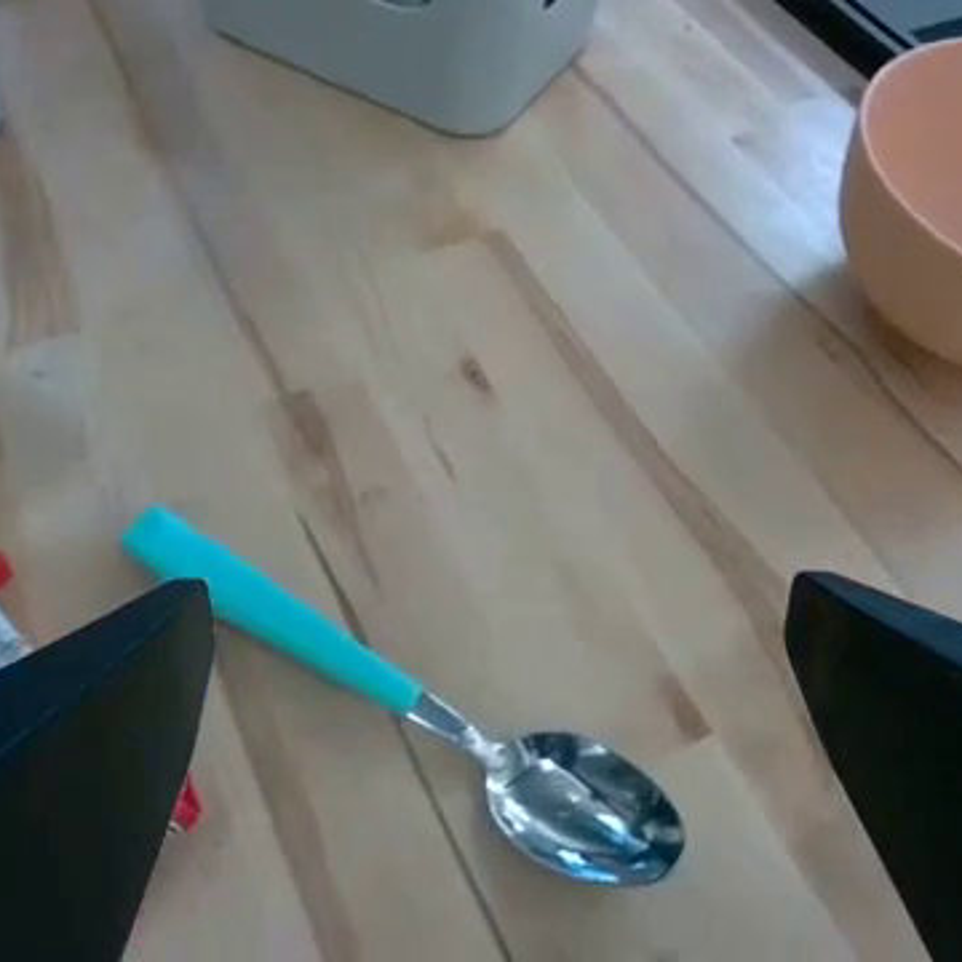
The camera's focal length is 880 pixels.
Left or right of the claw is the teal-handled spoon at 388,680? left
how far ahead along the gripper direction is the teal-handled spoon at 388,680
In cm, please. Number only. 12.7
